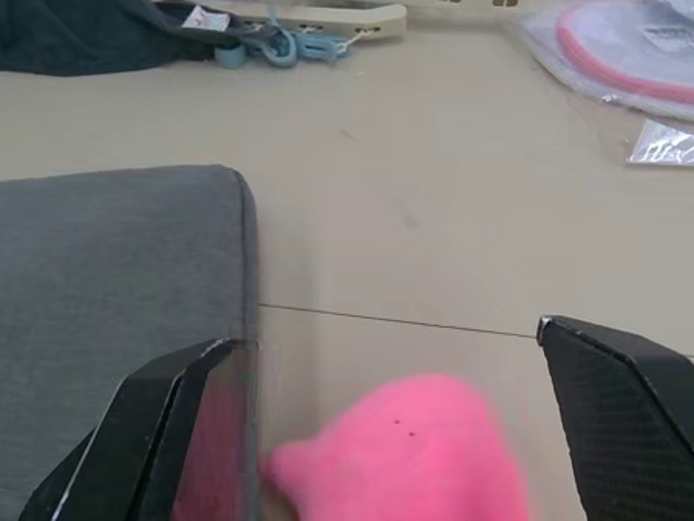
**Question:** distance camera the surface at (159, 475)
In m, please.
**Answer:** 0.061

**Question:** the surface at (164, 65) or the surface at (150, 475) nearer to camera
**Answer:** surface at (150, 475)

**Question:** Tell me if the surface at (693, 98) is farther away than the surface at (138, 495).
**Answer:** yes

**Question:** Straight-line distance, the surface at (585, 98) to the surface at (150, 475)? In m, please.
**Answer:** 0.483

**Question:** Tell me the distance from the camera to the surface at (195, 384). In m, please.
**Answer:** 0.074

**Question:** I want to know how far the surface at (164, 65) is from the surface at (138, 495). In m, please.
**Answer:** 0.504

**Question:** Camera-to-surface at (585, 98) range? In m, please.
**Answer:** 0.474

